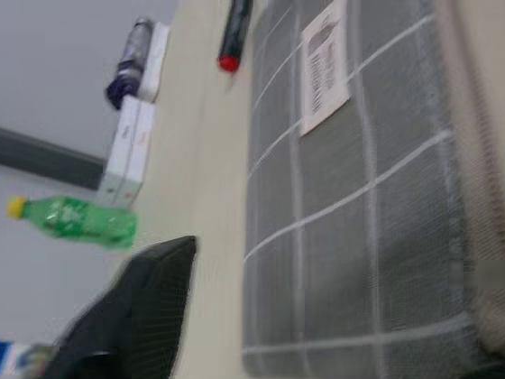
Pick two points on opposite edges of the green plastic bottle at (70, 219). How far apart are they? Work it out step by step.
Physical size ≈ 5.7 cm
Edge pixels: (67, 238), (75, 198)
Size in pixels = √((75 - 67)² + (238 - 198)²) = 41 px
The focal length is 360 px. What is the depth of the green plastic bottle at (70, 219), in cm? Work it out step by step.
Depth = focal length × physical size / size in pixels = 360 × 5.7 / 41 = 50.0 cm
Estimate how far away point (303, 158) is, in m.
0.149
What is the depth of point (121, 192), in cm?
54.7
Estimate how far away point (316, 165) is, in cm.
13.9
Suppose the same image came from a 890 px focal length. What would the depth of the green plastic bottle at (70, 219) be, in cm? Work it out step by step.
Depth = focal length × physical size / size in pixels = 890 × 5.7 / 41 = 123.7 cm
